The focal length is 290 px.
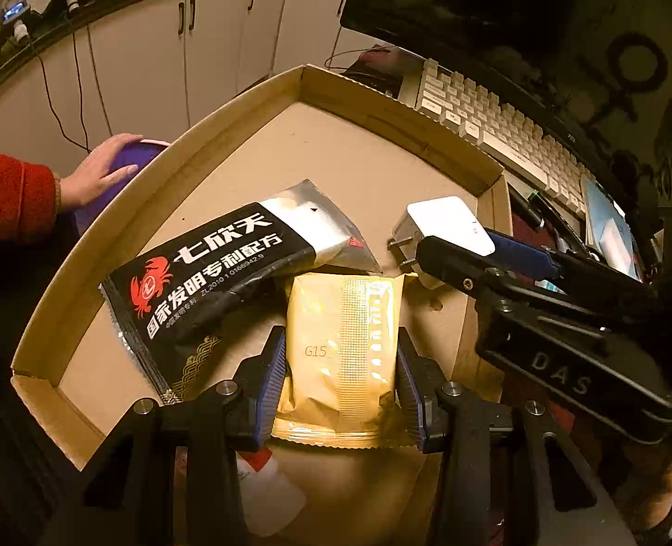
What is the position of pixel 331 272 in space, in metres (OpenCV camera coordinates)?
(-0.002, 0.000, 0.129)

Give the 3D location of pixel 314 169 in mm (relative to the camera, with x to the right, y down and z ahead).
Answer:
(-15, -72, 192)

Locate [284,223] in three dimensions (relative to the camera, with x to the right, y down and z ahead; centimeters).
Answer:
(-2.3, -2.2, 12.3)

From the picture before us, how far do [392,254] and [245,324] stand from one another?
9.7 cm

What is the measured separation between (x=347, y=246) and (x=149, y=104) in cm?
101.9

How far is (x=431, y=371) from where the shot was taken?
0.291 ft

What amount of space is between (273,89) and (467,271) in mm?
189

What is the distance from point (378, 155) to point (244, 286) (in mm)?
170

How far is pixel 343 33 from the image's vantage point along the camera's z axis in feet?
3.546

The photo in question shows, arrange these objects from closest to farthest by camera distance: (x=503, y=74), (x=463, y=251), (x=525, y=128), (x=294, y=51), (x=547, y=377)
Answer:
(x=547, y=377)
(x=463, y=251)
(x=503, y=74)
(x=525, y=128)
(x=294, y=51)

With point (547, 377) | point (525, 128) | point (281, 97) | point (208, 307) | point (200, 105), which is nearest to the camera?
point (547, 377)

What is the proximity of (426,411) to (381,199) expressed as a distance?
0.155 m

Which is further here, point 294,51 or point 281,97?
point 294,51

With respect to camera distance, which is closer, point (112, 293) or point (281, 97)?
point (112, 293)

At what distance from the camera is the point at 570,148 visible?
0.297 metres

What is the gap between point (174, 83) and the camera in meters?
0.744

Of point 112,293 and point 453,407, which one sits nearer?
point 453,407

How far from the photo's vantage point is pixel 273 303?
5.50 inches

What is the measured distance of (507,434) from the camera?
0.062 meters

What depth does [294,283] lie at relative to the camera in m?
0.113

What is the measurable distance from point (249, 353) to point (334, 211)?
0.082m

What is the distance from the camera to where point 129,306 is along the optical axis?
0.096m

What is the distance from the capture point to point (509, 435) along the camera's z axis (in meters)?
0.062
